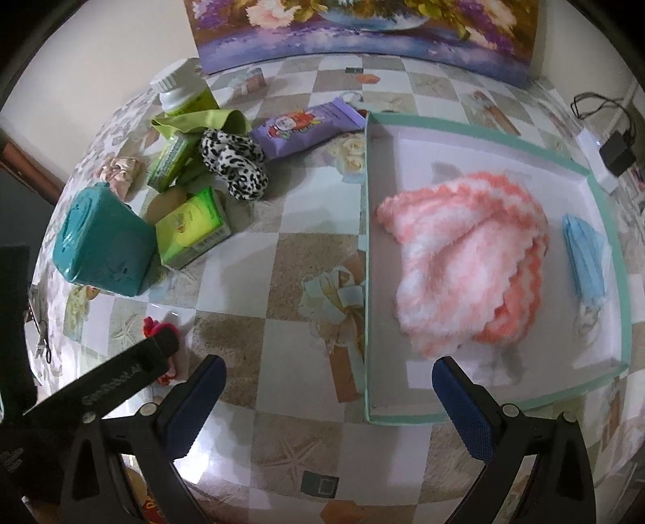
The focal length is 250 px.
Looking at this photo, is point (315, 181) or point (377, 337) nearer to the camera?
point (377, 337)

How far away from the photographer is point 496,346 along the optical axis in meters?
0.144

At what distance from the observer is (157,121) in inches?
6.23

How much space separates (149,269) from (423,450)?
27.7cm

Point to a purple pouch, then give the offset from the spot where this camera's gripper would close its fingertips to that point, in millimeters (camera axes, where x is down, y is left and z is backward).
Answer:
[306, 129], offset (-170, 18, -55)

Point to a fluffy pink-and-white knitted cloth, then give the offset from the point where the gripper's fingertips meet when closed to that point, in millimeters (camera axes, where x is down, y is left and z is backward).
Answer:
[464,258], offset (-53, -86, -10)

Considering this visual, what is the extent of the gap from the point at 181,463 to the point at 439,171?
1.100 feet

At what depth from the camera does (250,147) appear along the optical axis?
6.68 inches

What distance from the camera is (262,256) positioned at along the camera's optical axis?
183mm

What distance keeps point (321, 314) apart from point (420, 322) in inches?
2.60

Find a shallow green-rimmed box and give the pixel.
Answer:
(372,258)

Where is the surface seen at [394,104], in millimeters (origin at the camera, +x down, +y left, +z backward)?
(-201, -76, -215)

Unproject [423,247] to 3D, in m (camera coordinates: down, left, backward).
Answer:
(-0.021, -0.056, -0.135)

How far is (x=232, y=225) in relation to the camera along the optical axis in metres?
0.194

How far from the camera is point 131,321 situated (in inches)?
7.19

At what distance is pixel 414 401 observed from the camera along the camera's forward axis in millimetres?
143

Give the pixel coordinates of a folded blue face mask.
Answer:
(585,254)

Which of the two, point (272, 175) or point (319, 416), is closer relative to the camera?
point (319, 416)

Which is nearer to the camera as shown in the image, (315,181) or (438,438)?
(438,438)

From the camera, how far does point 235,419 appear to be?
0.498 ft

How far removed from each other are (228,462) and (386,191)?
244mm
